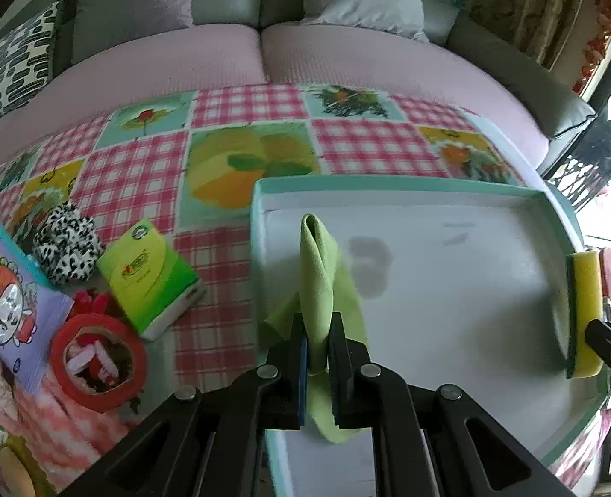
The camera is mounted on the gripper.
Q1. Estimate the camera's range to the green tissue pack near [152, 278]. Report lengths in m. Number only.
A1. 0.125

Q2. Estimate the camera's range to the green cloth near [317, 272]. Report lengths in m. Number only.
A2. 0.099

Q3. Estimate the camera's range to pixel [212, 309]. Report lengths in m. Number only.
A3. 0.145

